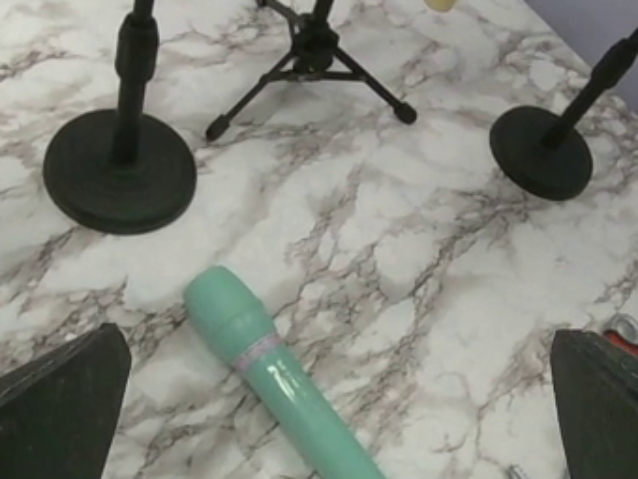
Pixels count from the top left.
distance camera the point at column 580, row 166
(A) 71.1 centimetres (B) 132.6 centimetres
(A)

Ranking the point at column 288, row 352 and the point at column 336, row 119 by distance from the camera, which comes out farther?
(A) the point at column 288, row 352 (B) the point at column 336, row 119
(B)

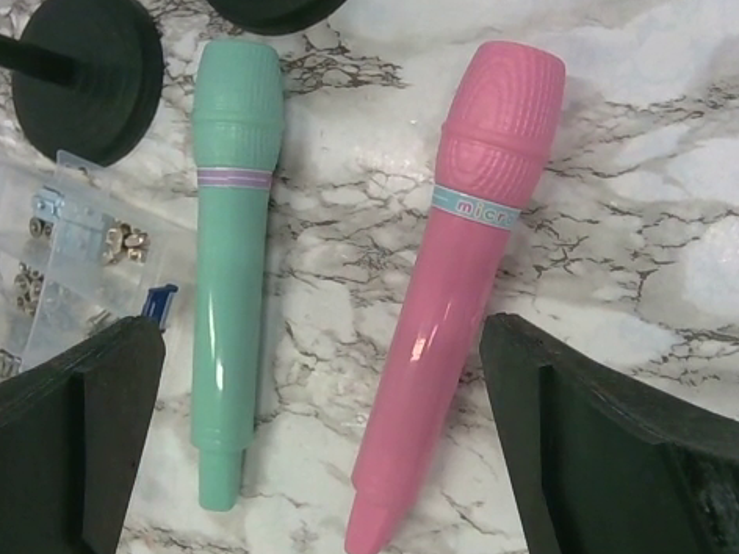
distance camera the point at column 144, row 94
(A) 33.5 centimetres (B) 129.6 centimetres (C) 65.9 centimetres
(A)

Ranking the point at column 49, row 197 and the point at column 335, row 172 by distance from the camera, which comes out farther?
(A) the point at column 49, row 197 (B) the point at column 335, row 172
(A)

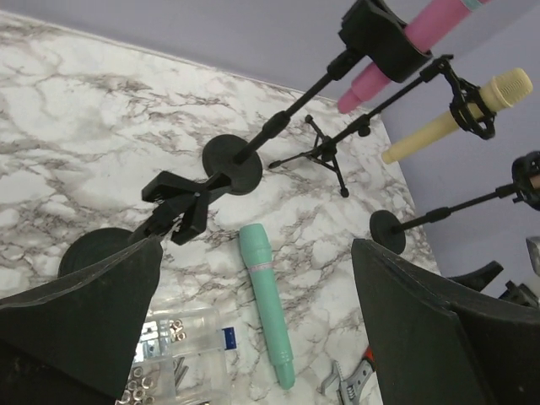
distance camera the point at column 516, row 124
(A) 73.1 centimetres (B) 155.3 centimetres (C) 34.4 centimetres (D) 329.8 centimetres
(A)

Ranking the point at column 257, row 331 and the point at column 3, row 162 by distance from the camera, which comes out farther?
(A) the point at column 3, row 162 (B) the point at column 257, row 331
(B)

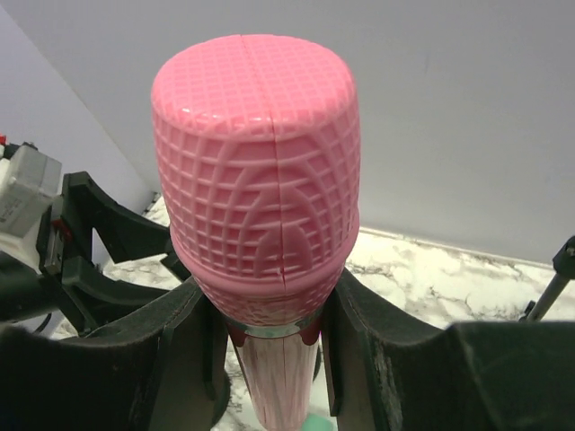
distance camera the point at column 453, row 75
(A) 38.8 centimetres (B) 153.3 centimetres (C) 19.5 centimetres (D) 77.1 centimetres
(A)

Ranking the point at column 557, row 368 and the point at column 199, row 181 by distance from the camera, which comes out farther?
(A) the point at column 557, row 368 (B) the point at column 199, row 181
(B)

